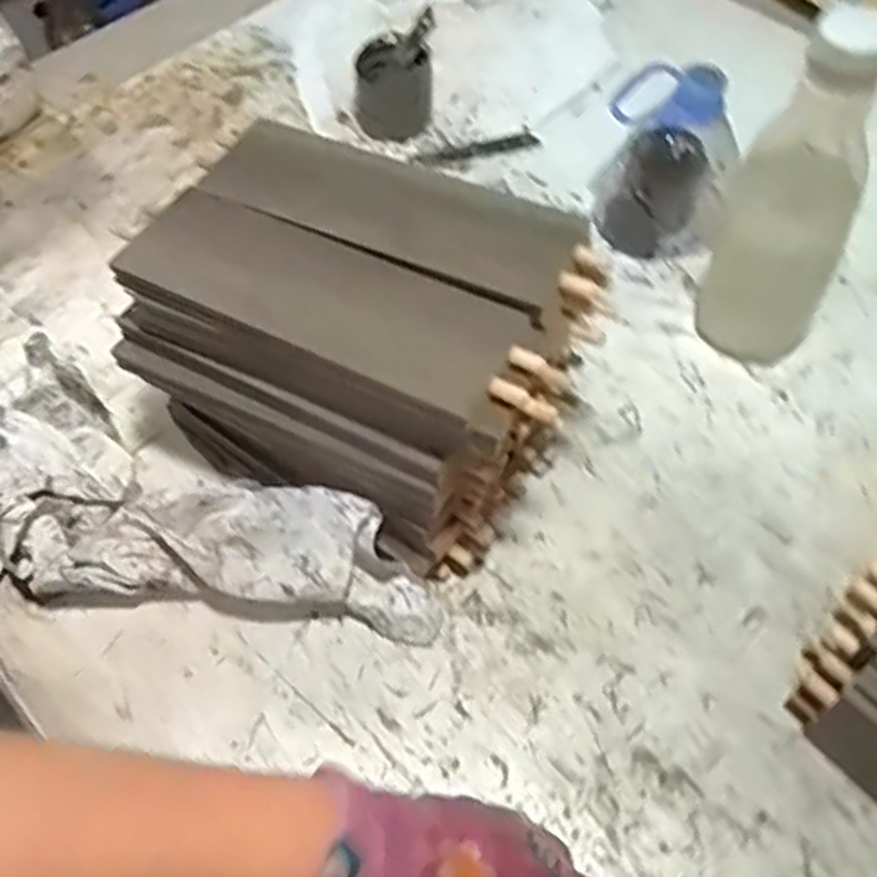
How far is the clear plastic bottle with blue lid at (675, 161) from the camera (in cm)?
62.1
